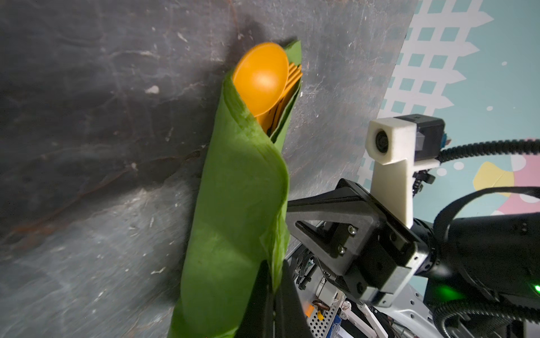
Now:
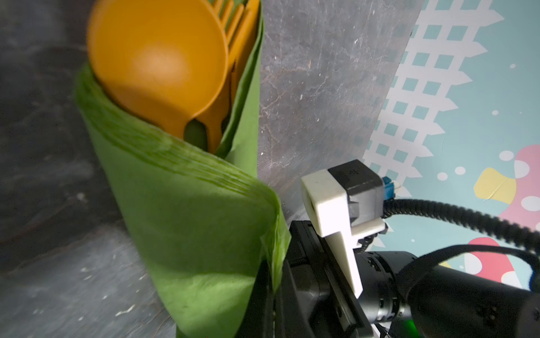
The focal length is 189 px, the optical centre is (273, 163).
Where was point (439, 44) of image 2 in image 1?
[433, 45]
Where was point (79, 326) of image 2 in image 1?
[125, 276]
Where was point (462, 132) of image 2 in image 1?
[459, 128]
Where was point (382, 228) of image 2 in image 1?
moved
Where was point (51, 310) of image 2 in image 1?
[108, 257]
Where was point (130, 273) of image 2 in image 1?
[163, 237]
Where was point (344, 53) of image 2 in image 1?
[340, 55]
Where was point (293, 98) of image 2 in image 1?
hidden
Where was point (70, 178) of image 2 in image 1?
[128, 150]
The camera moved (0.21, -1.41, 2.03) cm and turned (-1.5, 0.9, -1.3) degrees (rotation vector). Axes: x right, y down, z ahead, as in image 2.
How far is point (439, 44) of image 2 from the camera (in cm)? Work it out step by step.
In image 1: (433, 45)
Lens distortion: small, but non-square pixels can throw off triangulation
Depth by eye ≈ 47.9 cm
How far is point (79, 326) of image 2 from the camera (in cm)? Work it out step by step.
In image 1: (125, 276)
Lens distortion: small, but non-square pixels can throw off triangulation
Depth by eye ≈ 8.4 cm
